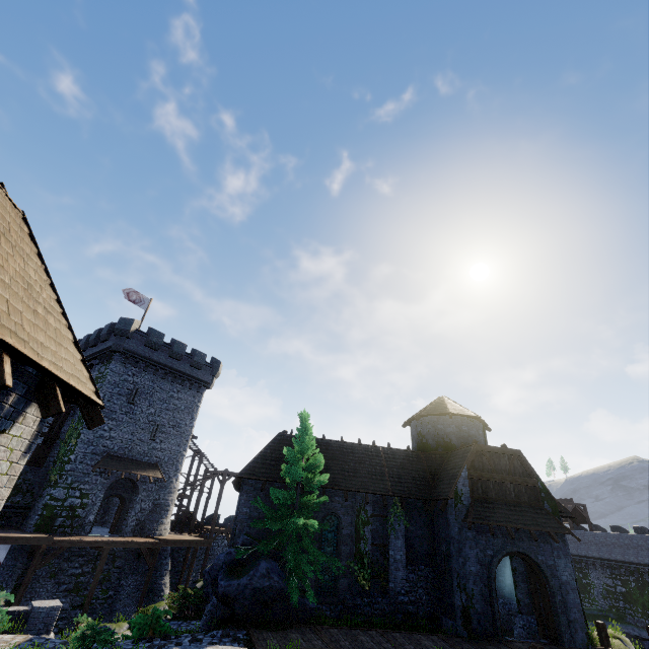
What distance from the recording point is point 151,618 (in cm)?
1376

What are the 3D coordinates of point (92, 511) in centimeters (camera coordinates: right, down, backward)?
(-1794, 1449, -2512)

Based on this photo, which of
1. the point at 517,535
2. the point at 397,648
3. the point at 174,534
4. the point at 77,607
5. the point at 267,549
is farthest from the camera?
the point at 174,534

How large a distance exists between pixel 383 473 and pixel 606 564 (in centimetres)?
3607

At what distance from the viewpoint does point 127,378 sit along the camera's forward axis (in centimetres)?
2958

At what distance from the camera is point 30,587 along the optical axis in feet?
69.4

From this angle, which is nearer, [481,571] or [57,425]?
[481,571]

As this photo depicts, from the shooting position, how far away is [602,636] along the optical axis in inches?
648

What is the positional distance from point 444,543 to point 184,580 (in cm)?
2681

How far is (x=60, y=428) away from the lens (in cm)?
2772

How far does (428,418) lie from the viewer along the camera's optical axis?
2495cm

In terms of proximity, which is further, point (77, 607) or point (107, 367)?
point (107, 367)

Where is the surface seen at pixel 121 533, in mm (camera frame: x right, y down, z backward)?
(-16849, 17353, -26891)

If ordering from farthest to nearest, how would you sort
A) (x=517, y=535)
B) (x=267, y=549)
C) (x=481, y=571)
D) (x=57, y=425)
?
(x=57, y=425) > (x=517, y=535) > (x=481, y=571) > (x=267, y=549)

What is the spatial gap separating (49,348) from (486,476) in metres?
21.4

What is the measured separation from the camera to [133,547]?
80.3 feet

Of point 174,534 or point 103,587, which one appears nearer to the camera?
point 103,587

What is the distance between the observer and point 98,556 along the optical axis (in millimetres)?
24578

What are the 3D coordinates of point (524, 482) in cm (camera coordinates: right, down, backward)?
(1192, 938, -1931)

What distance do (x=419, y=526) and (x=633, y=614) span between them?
113ft

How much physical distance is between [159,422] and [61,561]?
11.3m

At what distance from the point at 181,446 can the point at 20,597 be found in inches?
551

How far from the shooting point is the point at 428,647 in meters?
13.6
